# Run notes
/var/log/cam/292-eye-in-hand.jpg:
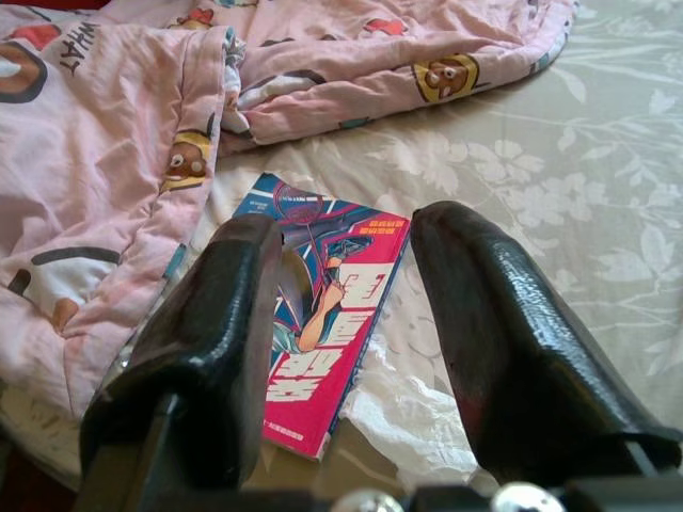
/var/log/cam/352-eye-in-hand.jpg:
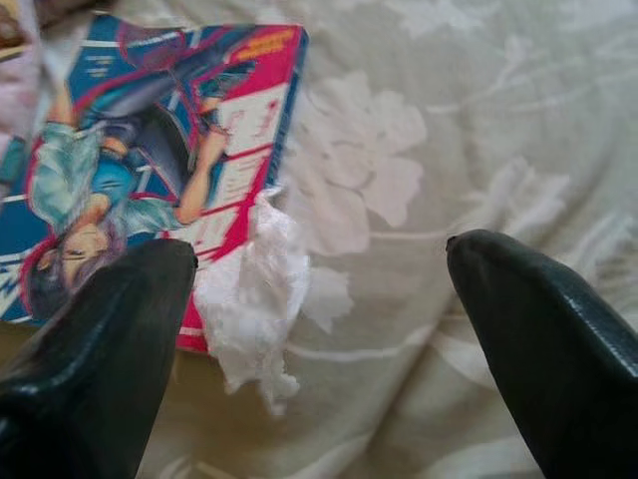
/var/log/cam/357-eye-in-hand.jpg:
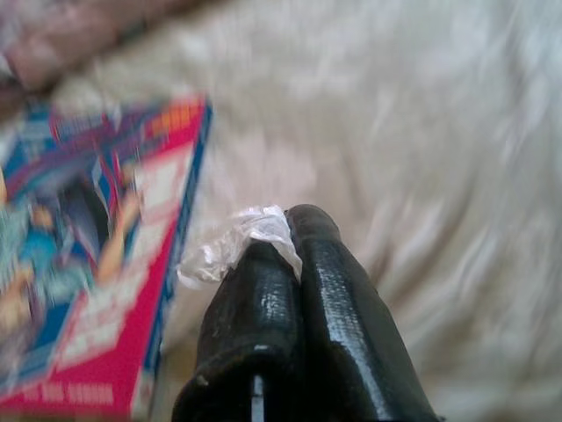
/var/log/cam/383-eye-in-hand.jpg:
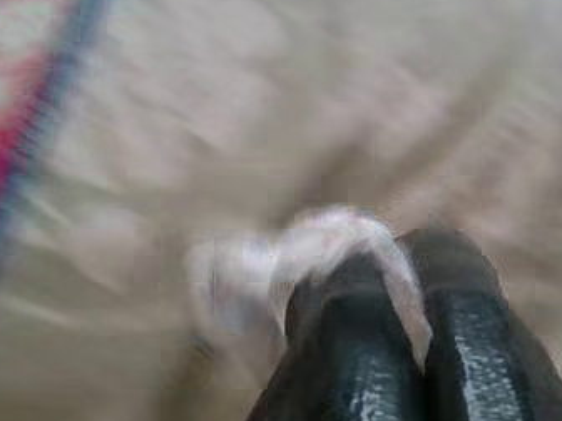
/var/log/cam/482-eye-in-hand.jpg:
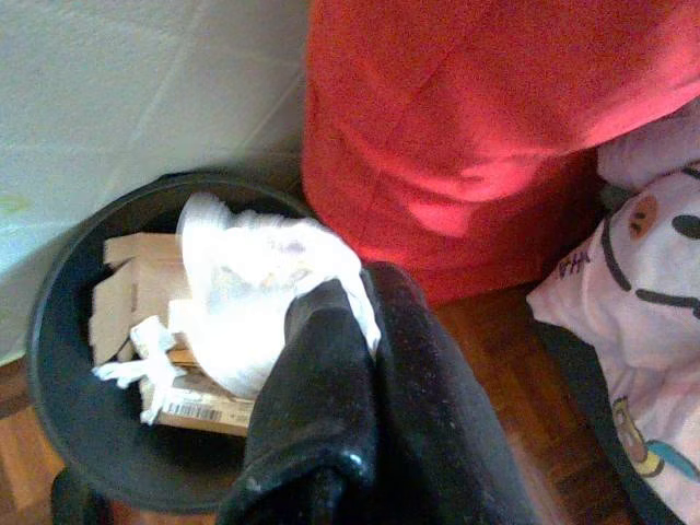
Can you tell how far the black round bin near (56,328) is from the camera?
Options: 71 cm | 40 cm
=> 40 cm
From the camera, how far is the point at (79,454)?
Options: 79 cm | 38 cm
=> 38 cm
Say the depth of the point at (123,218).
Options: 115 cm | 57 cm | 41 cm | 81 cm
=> 41 cm
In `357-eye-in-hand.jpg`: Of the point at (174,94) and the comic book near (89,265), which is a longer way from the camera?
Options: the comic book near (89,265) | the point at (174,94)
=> the point at (174,94)
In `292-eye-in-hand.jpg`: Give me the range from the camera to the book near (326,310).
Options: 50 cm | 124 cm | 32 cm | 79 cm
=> 32 cm
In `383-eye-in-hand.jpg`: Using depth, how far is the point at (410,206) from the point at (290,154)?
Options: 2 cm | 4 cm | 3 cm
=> 4 cm
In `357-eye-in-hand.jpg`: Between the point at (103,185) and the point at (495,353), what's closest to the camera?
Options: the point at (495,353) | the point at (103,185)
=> the point at (495,353)
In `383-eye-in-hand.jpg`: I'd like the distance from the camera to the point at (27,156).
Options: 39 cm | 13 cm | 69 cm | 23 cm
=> 23 cm
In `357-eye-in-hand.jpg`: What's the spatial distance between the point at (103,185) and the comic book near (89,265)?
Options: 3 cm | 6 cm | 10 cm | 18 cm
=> 6 cm
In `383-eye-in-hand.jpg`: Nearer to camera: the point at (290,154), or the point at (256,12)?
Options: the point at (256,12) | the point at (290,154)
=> the point at (290,154)
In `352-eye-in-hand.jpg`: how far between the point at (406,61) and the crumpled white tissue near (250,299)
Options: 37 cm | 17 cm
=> 17 cm
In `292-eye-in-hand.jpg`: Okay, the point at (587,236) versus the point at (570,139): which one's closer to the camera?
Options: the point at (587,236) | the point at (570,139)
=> the point at (587,236)
